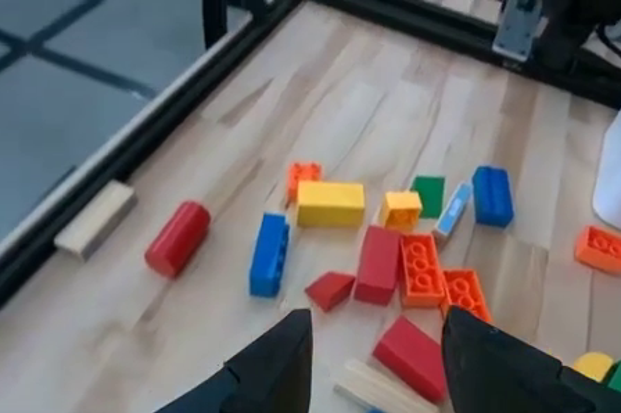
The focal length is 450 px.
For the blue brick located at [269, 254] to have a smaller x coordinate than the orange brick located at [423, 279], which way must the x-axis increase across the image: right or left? Right
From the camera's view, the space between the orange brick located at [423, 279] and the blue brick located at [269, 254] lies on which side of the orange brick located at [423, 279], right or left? Left
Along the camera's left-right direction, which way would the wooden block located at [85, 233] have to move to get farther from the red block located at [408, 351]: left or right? Left
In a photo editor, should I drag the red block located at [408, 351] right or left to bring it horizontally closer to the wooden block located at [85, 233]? Left
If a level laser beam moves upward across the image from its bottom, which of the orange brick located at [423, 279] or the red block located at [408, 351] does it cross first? The red block
